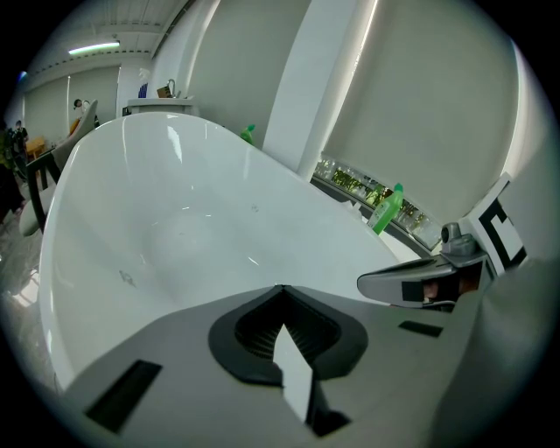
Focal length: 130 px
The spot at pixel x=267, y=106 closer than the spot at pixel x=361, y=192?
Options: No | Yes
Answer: Yes
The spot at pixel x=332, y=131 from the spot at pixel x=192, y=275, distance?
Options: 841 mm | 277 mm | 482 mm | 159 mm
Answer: 841 mm
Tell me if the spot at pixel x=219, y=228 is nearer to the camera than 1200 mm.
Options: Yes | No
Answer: Yes
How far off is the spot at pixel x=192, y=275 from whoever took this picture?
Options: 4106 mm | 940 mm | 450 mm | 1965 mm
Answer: 450 mm
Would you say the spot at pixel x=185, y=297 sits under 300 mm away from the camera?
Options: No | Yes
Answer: No
